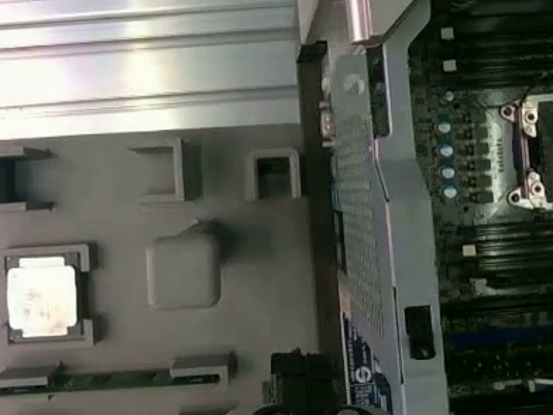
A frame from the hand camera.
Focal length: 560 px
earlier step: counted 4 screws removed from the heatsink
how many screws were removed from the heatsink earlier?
4 screws
What's the depth to the cpu seen at <45, 295>?
Roughly 13.9 inches
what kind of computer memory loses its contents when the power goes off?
ram, or volatile memory
From the camera's point of view, which is nearer: the point at <425, 191> or the point at <474, 270>?
The point at <425, 191>
If you measured straight from the point at <52, 209> to the cpu seen at <45, 295> with a ruler, what would you get?
Roughly 2.2 inches
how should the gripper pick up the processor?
gently, by its edges
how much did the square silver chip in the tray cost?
can't tell from the photo
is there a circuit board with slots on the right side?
yes, there's a dark board with slots on the right.
